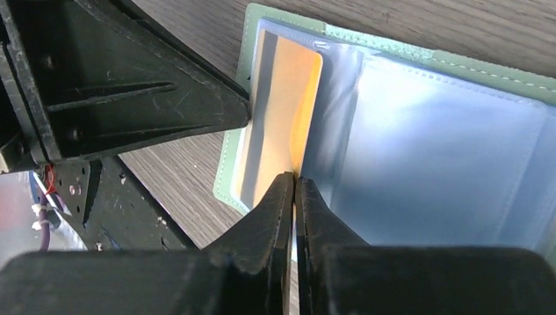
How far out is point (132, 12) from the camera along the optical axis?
15.9 cm

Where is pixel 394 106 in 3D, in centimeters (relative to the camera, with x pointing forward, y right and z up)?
(13.5, 4.2, 1.8)

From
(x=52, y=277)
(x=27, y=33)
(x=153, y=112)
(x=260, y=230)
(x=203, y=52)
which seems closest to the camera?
(x=52, y=277)

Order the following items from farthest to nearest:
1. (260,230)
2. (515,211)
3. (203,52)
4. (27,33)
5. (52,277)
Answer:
1. (203,52)
2. (27,33)
3. (515,211)
4. (260,230)
5. (52,277)

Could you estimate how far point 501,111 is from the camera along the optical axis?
0.112 meters

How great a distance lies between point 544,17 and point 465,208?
63 millimetres

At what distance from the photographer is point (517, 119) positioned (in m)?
0.110

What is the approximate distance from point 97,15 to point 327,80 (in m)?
0.088

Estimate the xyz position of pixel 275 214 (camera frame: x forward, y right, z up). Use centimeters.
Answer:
(10.2, -0.1, -1.5)

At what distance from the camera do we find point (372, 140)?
14.2 cm

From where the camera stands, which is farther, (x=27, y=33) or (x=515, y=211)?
(x=27, y=33)

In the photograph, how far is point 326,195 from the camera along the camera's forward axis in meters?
0.159

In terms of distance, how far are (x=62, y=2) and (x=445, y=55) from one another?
0.444ft

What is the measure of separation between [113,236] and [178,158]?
11.8cm

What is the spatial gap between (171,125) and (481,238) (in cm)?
13.0

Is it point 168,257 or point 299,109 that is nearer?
point 168,257

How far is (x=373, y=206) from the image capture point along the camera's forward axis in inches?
5.74

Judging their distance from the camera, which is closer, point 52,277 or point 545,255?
point 52,277

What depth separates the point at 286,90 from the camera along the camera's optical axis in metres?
0.163

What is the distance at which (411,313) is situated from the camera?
0.031 metres

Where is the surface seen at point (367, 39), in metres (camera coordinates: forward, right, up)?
(0.141, 0.034, 0.045)

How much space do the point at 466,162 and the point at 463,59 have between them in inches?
1.33

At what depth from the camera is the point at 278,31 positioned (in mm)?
163
